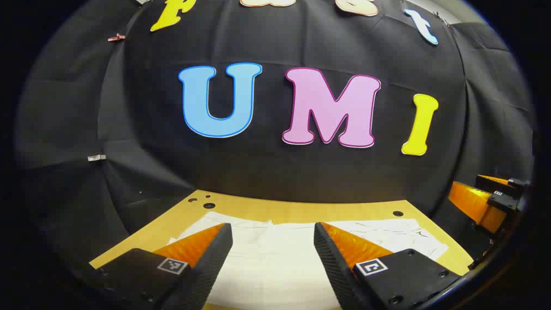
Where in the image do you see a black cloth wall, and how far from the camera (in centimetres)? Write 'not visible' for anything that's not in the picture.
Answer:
(274, 165), 68 cm
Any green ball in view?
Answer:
No.
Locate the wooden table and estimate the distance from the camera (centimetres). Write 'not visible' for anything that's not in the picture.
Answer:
(286, 210), 70 cm
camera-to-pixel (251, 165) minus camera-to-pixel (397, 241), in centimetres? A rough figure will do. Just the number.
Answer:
27
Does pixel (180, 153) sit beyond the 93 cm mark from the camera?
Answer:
No.
